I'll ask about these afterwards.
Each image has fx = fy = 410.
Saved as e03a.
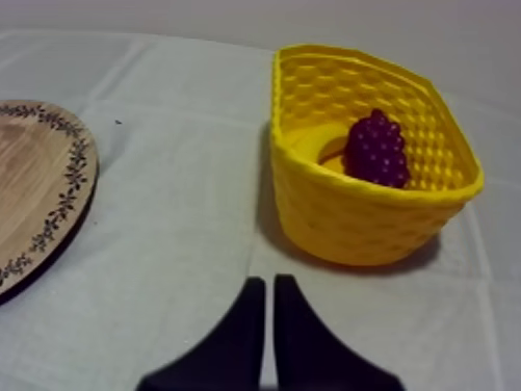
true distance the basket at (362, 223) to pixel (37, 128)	359 mm
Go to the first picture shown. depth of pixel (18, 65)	511 mm
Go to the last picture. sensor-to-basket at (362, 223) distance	281 mm
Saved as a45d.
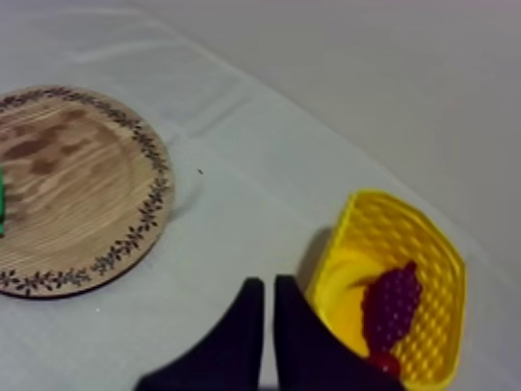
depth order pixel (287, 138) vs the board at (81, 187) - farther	Pixel (287, 138)
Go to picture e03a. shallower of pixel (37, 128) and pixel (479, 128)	Pixel (37, 128)
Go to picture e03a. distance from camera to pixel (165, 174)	386 mm
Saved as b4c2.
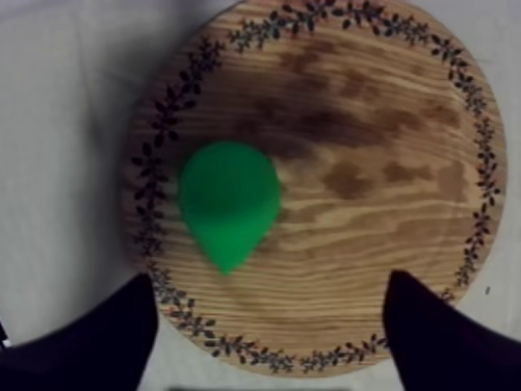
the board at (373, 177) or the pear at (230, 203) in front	The pear
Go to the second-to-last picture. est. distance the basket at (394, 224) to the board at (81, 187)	373 mm
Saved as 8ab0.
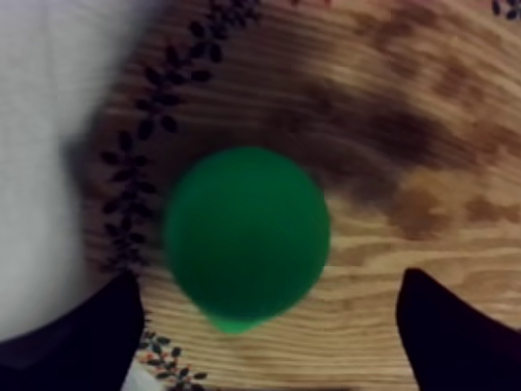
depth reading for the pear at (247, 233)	129 mm
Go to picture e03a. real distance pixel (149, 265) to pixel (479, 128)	512 mm
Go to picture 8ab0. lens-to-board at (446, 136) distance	176 mm
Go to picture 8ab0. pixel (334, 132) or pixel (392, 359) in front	Pixel (334, 132)
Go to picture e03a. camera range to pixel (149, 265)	311 mm
